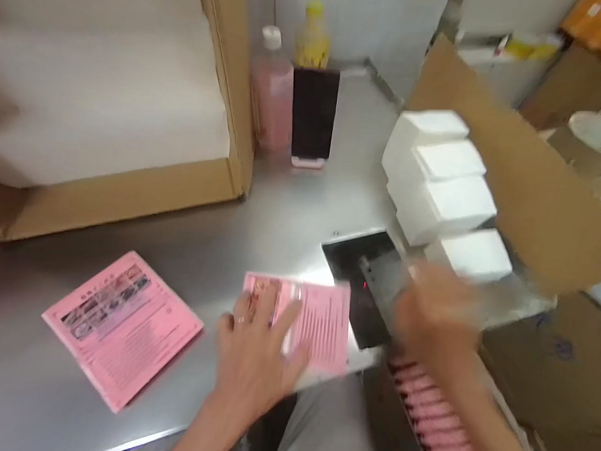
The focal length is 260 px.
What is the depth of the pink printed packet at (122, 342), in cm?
34.3
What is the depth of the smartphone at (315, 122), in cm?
47.9
